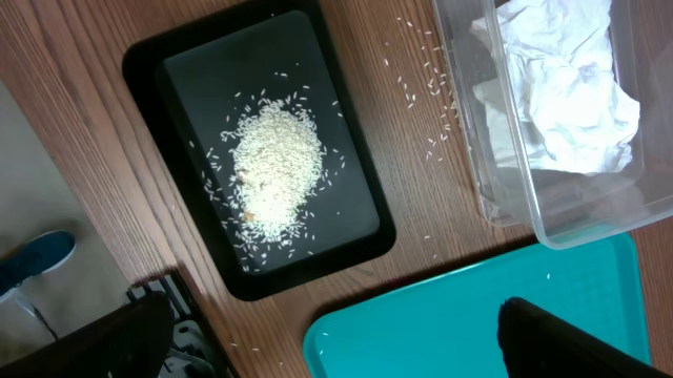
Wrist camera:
Relative to the camera, the white napkin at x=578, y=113 sits at a depth of 32.8 cm.
For alignment with the white napkin, the direction of travel is right.
